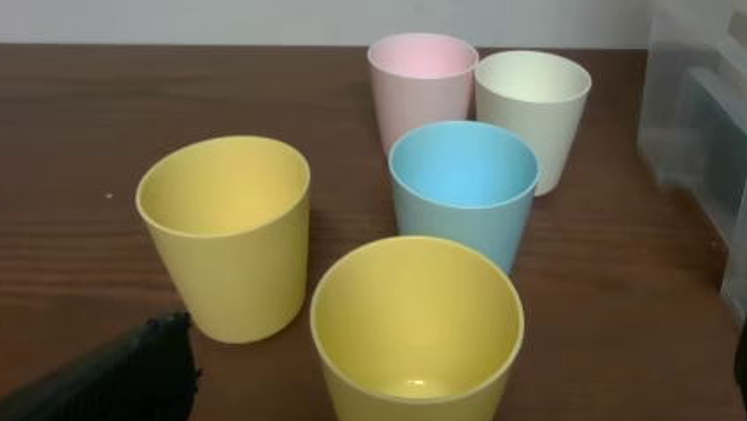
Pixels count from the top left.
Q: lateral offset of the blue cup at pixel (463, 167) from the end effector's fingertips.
Looks like 0.5 cm to the right.
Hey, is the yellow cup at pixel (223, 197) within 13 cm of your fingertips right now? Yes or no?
No.
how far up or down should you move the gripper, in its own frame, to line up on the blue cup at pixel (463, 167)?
The TCP, moving up or down in the tool frame to center on the blue cup at pixel (463, 167), needs to go 8.5 cm down.
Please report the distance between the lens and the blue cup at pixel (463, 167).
Close to 32.2 cm.
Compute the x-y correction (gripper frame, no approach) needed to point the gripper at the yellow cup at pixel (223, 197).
Move the gripper 11.9 cm to the left and 8.5 cm down.
